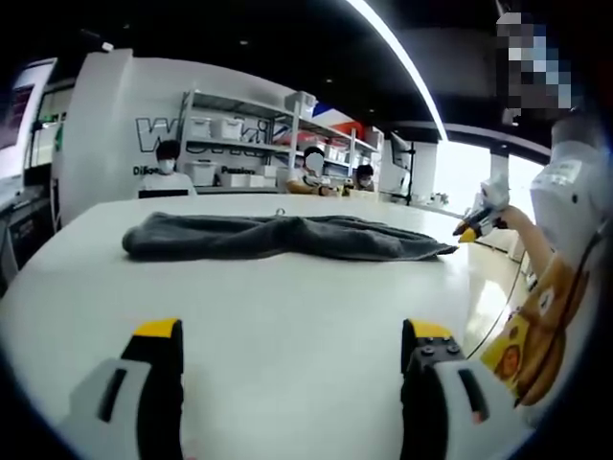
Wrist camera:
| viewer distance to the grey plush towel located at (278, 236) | 0.350 m |
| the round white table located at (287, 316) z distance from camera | 0.184 m |
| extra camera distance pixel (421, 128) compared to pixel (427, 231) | 4.238 m |
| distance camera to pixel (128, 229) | 0.351 m |
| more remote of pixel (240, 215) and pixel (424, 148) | Pixel (424, 148) |
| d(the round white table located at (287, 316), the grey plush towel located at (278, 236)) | 0.183 m |
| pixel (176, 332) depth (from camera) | 0.084 m |
